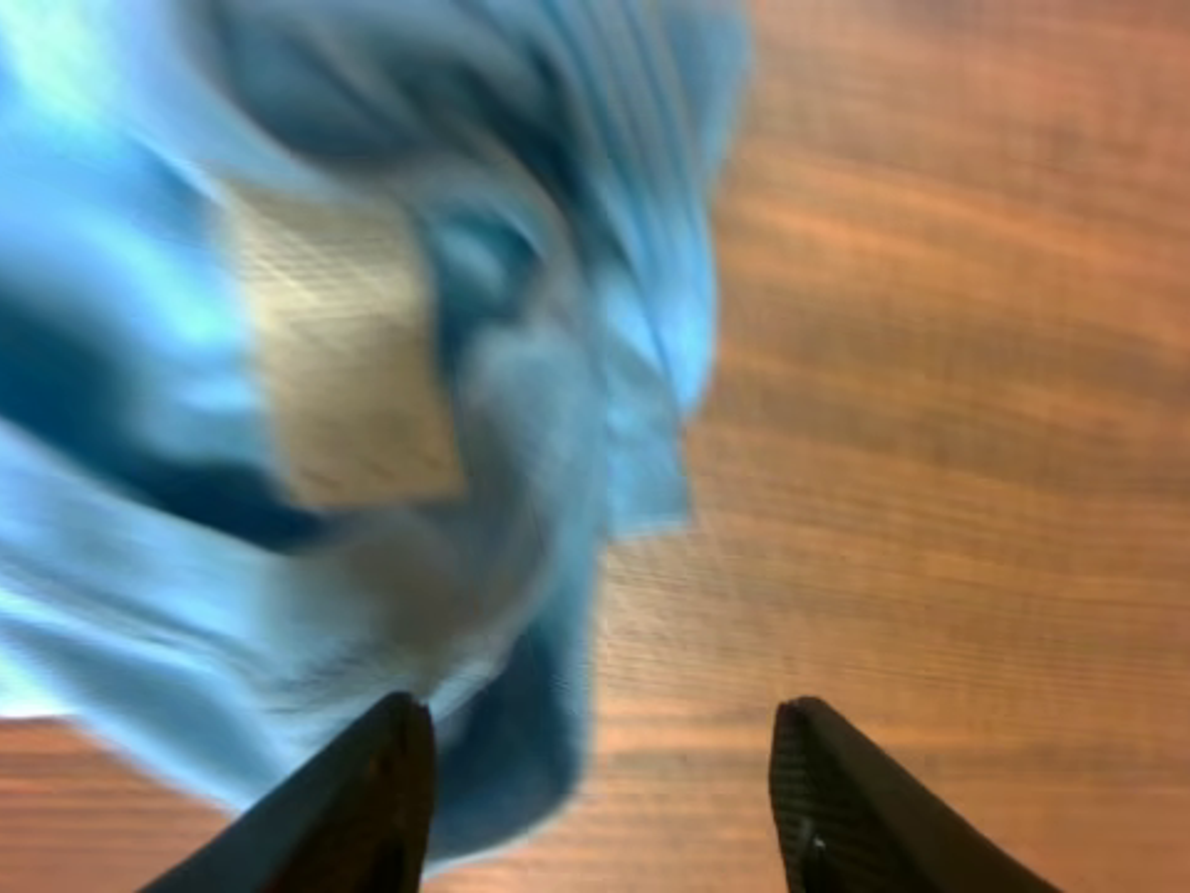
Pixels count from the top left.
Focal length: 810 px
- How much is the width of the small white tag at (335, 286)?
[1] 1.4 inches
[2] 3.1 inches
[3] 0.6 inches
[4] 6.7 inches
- [1]
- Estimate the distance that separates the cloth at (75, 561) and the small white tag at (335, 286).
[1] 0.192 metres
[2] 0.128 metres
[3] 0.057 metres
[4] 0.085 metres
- [4]
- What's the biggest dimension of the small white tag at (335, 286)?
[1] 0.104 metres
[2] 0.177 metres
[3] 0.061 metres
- [3]
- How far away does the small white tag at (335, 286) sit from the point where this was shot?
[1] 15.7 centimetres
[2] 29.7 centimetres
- [1]
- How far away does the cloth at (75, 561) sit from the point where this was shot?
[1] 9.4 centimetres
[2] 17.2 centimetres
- [2]
